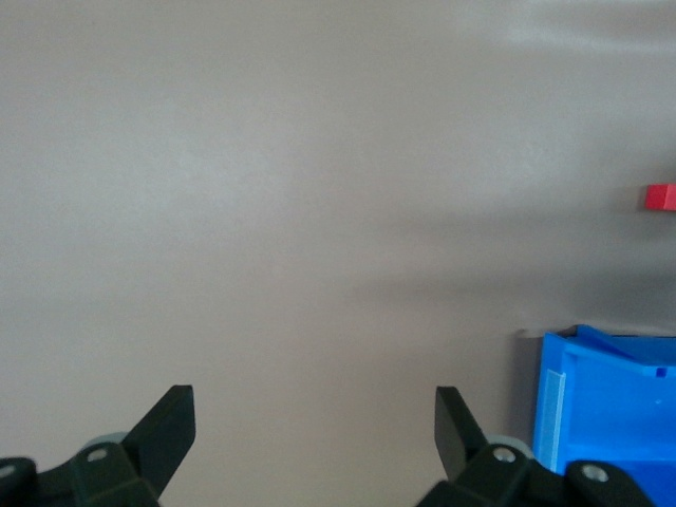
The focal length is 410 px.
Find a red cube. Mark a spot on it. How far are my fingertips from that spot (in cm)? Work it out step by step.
Where the fingertips would meet: at (315, 412), depth: about 16.4 cm
Red cube: at (660, 196), depth: about 56.9 cm
Forward = object depth - fingertip depth = 56.9 - 16.4 = 40.5 cm
Right of the fingertips: about 45.9 cm
Down from the fingertips: about -14.8 cm
Distance = sqrt(forward^2 + right^2 + down^2) = sqrt(40.5^2 + 45.9^2 + (-14.8)^2) = 63.0 cm
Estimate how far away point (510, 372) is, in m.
0.615
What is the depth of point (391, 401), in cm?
62.0
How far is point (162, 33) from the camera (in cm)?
53.1
